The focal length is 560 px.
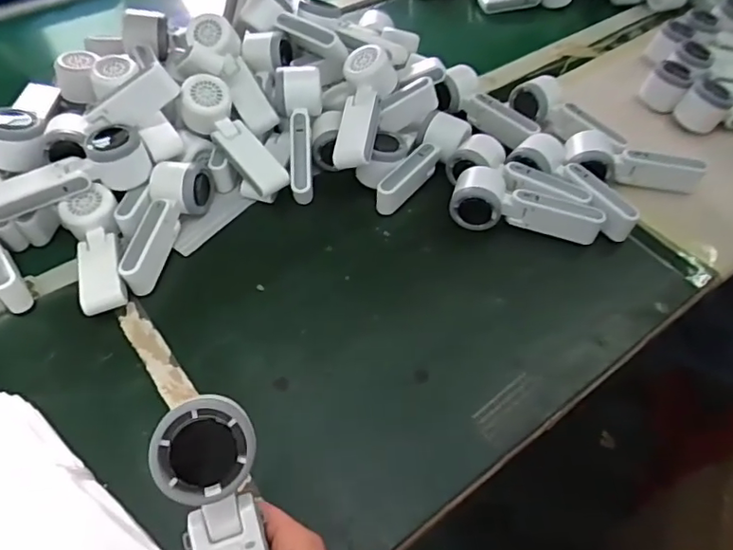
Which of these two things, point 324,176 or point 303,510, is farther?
point 324,176

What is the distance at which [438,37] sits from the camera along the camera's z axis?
42.72 inches

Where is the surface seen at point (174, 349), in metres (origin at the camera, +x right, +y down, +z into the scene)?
(-0.186, 0.072, 0.539)

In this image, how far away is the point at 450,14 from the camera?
1063 millimetres

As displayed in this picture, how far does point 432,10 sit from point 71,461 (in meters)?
0.969

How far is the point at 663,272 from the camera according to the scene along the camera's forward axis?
580 millimetres

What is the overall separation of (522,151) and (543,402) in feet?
1.013

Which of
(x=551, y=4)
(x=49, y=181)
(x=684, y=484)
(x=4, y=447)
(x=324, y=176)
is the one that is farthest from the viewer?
(x=551, y=4)

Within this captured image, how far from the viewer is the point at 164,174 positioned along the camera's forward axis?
62.6cm

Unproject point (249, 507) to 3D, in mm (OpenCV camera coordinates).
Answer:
(-70, 139, 333)

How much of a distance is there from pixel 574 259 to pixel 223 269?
39.0 centimetres

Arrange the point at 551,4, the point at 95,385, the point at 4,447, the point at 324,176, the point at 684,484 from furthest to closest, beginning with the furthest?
the point at 551,4 > the point at 684,484 > the point at 324,176 > the point at 95,385 > the point at 4,447

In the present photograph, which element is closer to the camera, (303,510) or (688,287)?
(303,510)

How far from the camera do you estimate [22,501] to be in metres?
0.413

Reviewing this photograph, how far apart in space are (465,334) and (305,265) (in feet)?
0.623

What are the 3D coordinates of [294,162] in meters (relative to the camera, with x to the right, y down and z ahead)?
(-0.084, -0.131, 0.649)

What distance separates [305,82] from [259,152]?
0.100m

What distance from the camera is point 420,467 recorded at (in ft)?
1.558

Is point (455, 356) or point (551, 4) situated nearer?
point (455, 356)

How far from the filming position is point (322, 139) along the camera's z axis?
0.667 meters

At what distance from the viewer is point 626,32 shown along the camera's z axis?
0.919m

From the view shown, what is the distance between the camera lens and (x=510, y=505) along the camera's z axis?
1149mm

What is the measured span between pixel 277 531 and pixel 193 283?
321mm
